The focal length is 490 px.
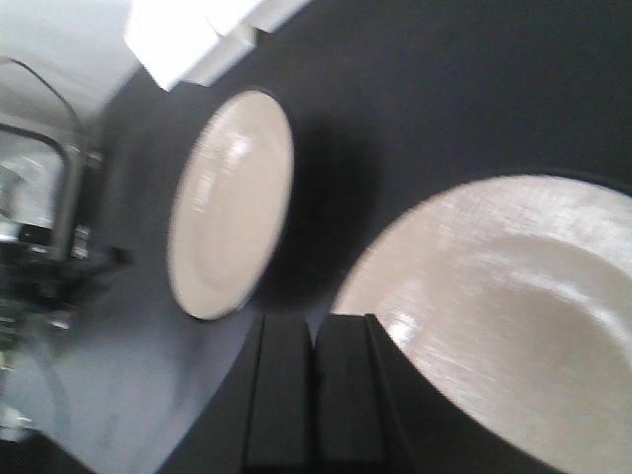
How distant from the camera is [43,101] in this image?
1.042m

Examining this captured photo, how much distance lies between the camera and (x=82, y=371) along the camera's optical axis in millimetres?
801

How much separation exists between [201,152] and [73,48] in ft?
2.371

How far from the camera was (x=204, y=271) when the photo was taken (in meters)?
0.435

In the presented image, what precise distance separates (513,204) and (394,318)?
91 mm

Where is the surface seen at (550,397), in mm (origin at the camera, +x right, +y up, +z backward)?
(97, -72, -205)

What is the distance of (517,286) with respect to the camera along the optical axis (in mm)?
217

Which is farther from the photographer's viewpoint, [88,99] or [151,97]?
[88,99]

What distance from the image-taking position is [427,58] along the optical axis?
34.7cm

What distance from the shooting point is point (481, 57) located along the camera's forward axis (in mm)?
310

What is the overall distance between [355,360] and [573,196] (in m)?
0.145

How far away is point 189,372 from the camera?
1.691ft

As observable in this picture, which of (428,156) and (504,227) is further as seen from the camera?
(428,156)

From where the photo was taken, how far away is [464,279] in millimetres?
240

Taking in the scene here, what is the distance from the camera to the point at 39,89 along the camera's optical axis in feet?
3.415

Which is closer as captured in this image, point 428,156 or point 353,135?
point 428,156

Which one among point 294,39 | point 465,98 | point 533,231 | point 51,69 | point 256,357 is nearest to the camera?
point 256,357

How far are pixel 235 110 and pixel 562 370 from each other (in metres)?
0.341

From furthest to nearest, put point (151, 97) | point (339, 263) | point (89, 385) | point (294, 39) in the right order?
point (151, 97) → point (89, 385) → point (294, 39) → point (339, 263)

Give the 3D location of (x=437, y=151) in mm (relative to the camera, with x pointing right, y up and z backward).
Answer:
(79, 46, -320)

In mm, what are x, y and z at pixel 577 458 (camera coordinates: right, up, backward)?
(101, -91, -192)

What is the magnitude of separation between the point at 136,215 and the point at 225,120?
371mm

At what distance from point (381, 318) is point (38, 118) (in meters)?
1.008
